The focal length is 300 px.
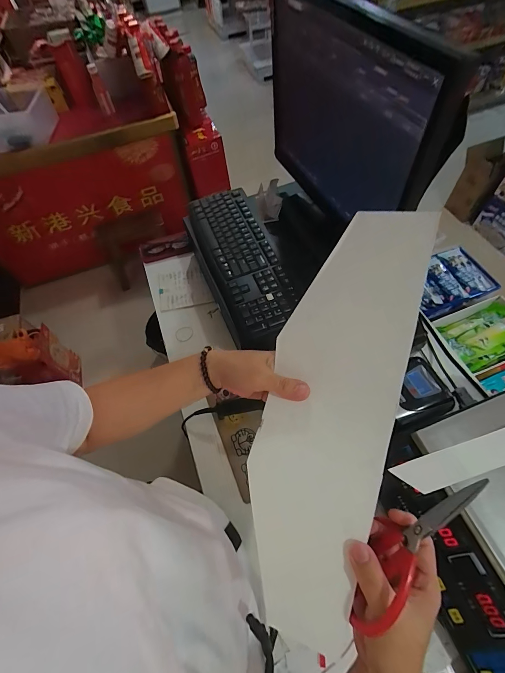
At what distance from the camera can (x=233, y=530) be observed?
0.43m

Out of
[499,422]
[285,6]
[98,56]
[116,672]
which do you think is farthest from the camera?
[98,56]

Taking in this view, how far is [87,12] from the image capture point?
5.337 ft

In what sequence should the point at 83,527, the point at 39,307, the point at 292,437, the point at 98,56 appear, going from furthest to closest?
1. the point at 39,307
2. the point at 98,56
3. the point at 292,437
4. the point at 83,527

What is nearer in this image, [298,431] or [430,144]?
[298,431]

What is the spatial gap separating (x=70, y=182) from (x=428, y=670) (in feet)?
6.68

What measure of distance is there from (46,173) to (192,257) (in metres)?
1.10

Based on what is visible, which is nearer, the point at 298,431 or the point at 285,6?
the point at 298,431

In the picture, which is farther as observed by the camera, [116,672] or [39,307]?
[39,307]

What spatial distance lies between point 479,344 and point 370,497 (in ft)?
2.11

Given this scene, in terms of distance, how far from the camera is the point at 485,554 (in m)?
0.37

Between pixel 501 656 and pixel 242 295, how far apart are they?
2.103ft

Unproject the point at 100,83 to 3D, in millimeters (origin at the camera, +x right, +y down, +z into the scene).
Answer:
(-701, -1148, 1467)

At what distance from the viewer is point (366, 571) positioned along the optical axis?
23.8cm

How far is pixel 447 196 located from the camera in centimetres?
209.1

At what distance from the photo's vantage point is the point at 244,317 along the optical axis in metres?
0.58

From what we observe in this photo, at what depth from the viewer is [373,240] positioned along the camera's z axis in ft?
0.89

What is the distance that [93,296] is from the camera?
77.11 inches

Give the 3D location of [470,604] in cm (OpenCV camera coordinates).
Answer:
(29.5, 36.6, 38.3)

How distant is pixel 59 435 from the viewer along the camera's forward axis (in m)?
0.28

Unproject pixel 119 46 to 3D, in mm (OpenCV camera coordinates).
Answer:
(-601, -1294, 1450)

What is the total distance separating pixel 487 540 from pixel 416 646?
0.24 m
